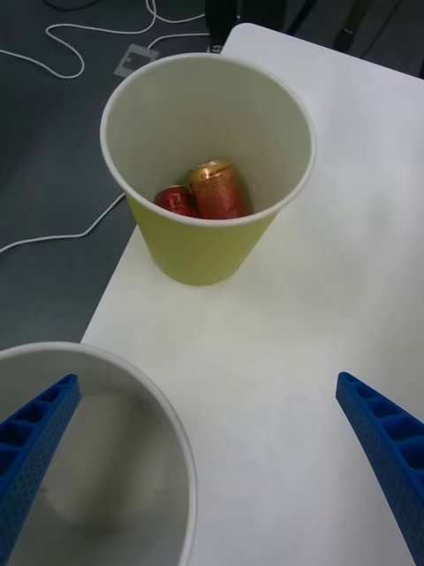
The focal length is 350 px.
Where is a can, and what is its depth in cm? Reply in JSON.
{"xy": [216, 189], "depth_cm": 46.3}
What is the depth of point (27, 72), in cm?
167.5
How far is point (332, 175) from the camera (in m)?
0.621
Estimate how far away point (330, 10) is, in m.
2.017
